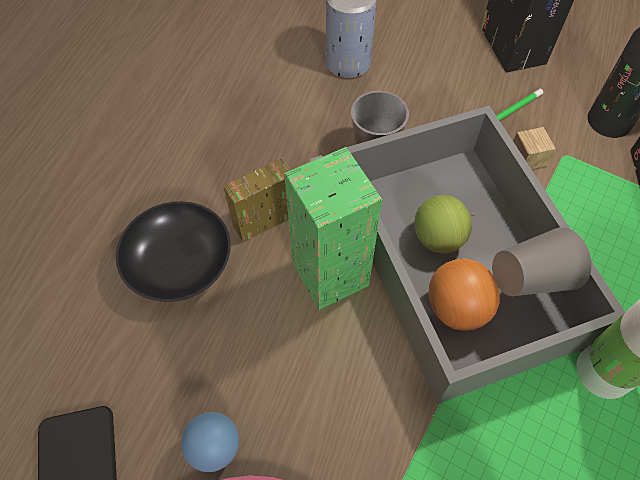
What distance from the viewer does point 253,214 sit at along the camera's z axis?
2.343 feet

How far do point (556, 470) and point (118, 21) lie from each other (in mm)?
857

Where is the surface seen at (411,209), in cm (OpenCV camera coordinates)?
(11.5, -3.8, 77.1)

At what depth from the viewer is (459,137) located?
780mm

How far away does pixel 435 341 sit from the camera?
609 mm

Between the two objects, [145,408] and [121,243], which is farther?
[121,243]

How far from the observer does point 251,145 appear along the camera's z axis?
82.6 centimetres

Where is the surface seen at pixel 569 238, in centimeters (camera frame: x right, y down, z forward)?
(25.7, -0.2, 63.2)

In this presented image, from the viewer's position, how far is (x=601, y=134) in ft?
2.731

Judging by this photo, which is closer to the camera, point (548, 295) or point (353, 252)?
point (353, 252)

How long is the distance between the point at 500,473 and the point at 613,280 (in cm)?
27.1

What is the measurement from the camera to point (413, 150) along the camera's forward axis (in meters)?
0.767

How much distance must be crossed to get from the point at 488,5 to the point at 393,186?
330 mm

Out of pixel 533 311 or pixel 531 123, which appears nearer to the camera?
pixel 533 311

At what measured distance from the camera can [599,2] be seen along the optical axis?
0.964 metres

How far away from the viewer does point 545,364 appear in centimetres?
67.4

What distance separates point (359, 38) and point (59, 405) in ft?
1.901

